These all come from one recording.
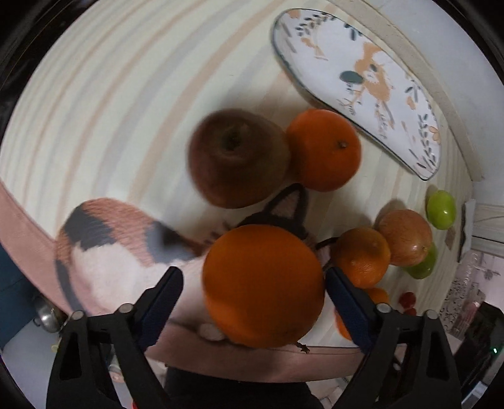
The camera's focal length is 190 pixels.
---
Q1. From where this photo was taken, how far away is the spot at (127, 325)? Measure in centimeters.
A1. 5.3 cm.

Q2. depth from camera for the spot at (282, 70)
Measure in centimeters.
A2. 15.4 cm.

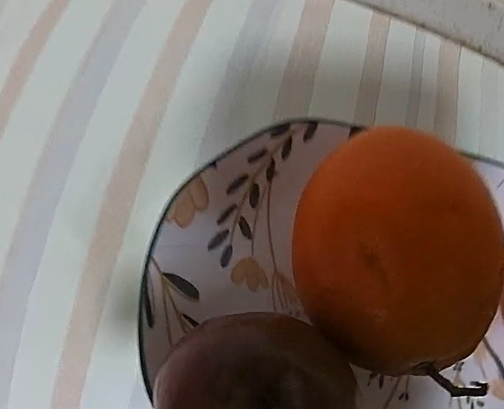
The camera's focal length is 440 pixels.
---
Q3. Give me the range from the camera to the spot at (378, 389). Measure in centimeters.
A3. 17.2 cm.

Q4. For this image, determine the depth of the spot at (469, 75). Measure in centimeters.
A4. 23.5 cm.

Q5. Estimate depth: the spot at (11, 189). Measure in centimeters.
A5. 18.8 cm.

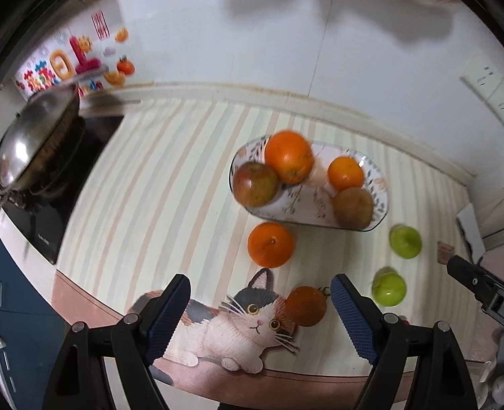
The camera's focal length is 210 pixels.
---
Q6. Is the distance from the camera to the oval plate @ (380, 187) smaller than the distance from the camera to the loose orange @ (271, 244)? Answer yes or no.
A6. No.

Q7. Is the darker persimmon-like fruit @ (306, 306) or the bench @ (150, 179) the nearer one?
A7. The darker persimmon-like fruit.

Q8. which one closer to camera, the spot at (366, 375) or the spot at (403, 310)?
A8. The spot at (366, 375).

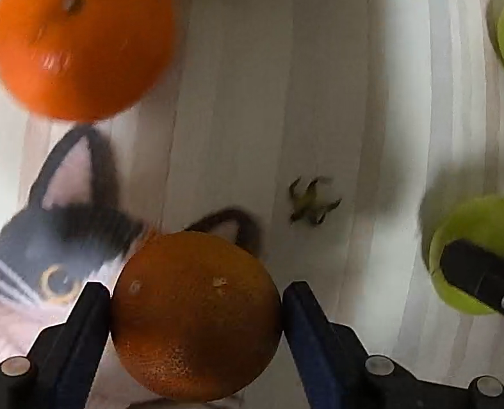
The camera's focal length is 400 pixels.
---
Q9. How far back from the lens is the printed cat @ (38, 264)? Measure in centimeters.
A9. 13.8 cm.

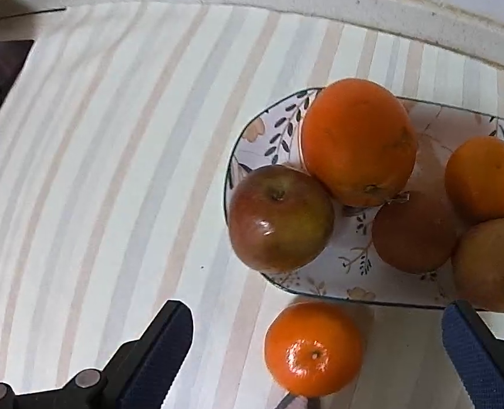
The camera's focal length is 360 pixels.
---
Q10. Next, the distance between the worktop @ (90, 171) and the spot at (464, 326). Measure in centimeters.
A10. 31.5 cm.

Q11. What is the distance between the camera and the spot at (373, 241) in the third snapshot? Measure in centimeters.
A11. 30.6 cm.

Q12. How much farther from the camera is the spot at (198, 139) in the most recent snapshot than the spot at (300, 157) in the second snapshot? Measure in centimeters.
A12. 11.9 cm.

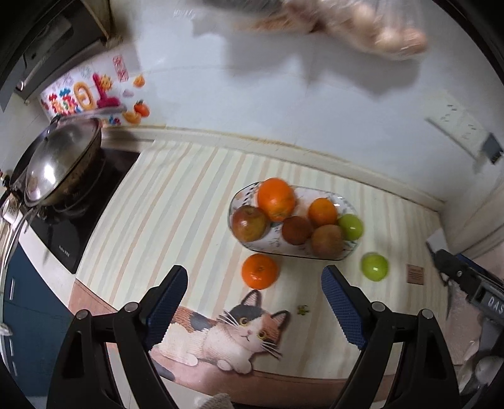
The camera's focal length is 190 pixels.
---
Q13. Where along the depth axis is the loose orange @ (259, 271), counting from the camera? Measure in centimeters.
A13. 30.6 cm.

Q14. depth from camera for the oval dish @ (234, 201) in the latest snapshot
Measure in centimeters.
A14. 39.3 cm.

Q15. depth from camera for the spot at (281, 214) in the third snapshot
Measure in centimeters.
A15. 31.0 cm.

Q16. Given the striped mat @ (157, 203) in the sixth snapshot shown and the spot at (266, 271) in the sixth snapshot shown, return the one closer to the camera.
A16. The spot at (266, 271) in the sixth snapshot shown.

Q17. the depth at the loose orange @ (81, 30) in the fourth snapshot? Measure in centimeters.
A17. 9.3 cm.

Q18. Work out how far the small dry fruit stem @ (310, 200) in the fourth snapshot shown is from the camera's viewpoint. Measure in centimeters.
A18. 16.5 cm.

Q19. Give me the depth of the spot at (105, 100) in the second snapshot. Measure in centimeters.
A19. 20.5 cm.

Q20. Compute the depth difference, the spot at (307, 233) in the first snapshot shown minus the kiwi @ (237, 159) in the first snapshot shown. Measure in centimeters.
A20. 6.3 cm.

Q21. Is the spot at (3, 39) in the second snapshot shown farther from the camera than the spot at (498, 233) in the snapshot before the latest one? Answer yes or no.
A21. Yes.

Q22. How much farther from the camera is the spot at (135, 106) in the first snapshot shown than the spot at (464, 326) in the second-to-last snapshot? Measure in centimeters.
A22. 4.2 cm.

